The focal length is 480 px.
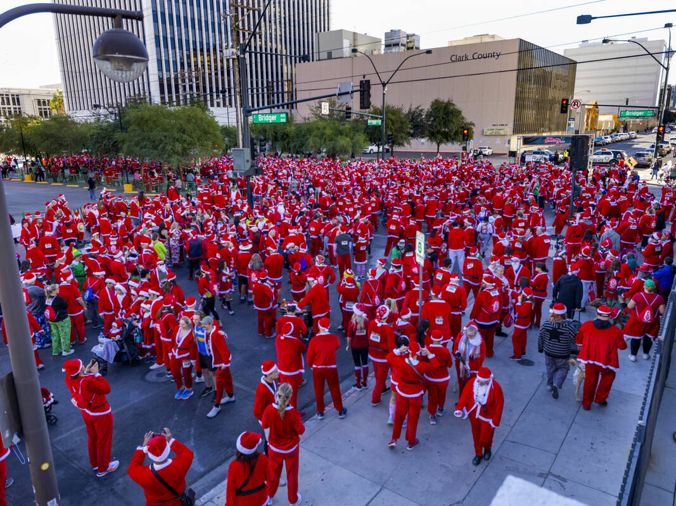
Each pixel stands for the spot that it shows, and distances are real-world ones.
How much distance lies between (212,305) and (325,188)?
14.4 m

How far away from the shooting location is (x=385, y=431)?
682cm

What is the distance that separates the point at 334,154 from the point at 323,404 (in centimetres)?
3654

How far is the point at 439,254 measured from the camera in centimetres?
1424

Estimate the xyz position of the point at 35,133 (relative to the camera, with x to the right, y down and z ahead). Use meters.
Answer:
(-27.98, -11.06, 43.83)

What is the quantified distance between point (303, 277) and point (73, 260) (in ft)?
18.1

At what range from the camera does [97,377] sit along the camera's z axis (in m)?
5.75

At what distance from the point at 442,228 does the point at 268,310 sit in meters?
7.46

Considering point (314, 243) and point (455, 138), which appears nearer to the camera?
point (314, 243)

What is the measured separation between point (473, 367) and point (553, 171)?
83.1 ft

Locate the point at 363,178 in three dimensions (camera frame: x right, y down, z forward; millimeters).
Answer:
(1447, -4284, 27152)

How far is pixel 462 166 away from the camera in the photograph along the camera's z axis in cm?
3237

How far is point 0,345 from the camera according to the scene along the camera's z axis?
398 inches

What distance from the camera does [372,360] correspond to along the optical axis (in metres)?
7.44

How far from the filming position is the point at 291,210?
59.4ft

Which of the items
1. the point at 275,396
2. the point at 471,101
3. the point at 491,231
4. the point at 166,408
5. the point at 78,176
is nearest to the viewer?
the point at 275,396

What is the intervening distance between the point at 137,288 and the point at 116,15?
6.40 meters

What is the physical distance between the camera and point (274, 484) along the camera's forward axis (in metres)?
5.36

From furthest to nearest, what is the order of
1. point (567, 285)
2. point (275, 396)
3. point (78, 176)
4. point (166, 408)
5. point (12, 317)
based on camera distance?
point (78, 176) → point (567, 285) → point (166, 408) → point (275, 396) → point (12, 317)

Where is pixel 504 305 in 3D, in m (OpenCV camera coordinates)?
(3.39, 1.07, 9.69)

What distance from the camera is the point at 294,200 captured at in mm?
19003

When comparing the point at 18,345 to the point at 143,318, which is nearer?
the point at 18,345

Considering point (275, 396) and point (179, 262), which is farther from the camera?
point (179, 262)
